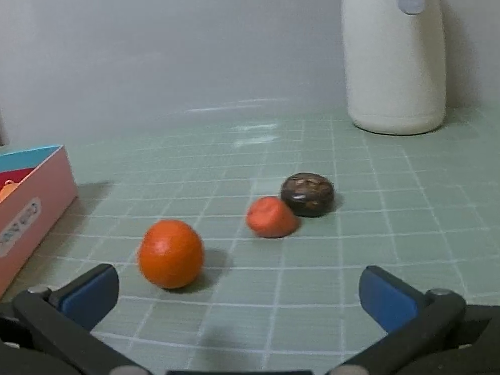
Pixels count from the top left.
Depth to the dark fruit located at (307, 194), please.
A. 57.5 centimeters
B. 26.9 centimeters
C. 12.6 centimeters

B.

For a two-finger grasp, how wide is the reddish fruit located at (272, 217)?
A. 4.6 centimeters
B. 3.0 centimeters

B.

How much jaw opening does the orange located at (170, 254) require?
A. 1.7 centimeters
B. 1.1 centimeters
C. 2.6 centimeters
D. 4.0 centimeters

D.

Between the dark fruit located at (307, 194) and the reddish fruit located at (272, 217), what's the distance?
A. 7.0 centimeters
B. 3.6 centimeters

B.

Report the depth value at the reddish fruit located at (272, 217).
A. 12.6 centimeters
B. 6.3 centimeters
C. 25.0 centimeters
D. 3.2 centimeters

C.

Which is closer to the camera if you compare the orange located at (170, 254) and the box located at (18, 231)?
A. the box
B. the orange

B.

